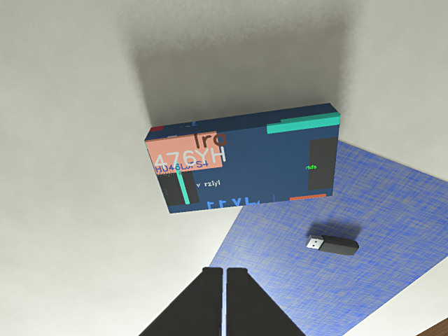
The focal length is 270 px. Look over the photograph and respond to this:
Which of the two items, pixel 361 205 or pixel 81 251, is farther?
pixel 81 251

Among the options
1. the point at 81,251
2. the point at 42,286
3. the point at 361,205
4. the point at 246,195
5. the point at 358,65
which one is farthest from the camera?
the point at 42,286

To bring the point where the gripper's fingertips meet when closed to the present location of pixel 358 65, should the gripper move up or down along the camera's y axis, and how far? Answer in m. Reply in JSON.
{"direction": "up", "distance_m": 0.097}

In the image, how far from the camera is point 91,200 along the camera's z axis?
220 millimetres

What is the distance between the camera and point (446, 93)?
6.70 inches

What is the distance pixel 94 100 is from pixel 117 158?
0.147ft

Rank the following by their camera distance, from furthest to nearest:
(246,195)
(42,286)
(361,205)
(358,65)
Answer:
(42,286) > (361,205) > (246,195) > (358,65)

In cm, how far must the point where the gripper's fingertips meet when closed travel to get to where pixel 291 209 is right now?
14.8

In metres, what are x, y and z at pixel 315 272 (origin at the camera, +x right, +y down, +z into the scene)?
(0.094, 0.107, 0.273)

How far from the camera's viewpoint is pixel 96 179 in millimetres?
208

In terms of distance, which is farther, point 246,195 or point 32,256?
point 32,256

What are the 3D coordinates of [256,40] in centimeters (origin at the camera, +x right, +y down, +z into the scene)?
(1.9, -7.3, 15.3)

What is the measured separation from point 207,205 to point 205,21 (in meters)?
0.119

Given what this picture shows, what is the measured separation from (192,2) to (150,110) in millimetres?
69

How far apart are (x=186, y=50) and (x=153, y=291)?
253 mm

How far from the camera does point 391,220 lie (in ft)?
0.763

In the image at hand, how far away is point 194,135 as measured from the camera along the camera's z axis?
16.3 centimetres

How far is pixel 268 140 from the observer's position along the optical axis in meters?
0.165

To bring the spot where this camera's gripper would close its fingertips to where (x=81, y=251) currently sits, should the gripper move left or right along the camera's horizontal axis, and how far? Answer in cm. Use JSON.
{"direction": "left", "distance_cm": 13.7}

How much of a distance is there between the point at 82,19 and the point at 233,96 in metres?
0.095

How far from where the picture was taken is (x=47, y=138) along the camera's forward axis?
7.40 inches

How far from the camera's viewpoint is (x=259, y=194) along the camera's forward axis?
189 mm

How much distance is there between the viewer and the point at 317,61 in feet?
0.524

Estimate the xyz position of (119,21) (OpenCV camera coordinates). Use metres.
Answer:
(-0.058, -0.081, 0.148)

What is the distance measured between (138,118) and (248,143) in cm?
7.6

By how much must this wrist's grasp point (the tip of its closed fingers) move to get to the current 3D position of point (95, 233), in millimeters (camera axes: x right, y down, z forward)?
(-117, 24, 153)
